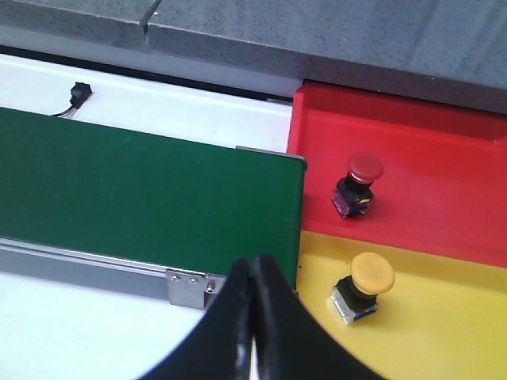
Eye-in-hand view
- To back off from the yellow button at (372, 272), should the gripper head left or right in the camera's view? Return JSON.
- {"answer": "left"}
- Looking through the wrist camera, on which side of the gripper would you not find the yellow button at (372, 272): right or left? Return JSON.
- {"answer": "left"}
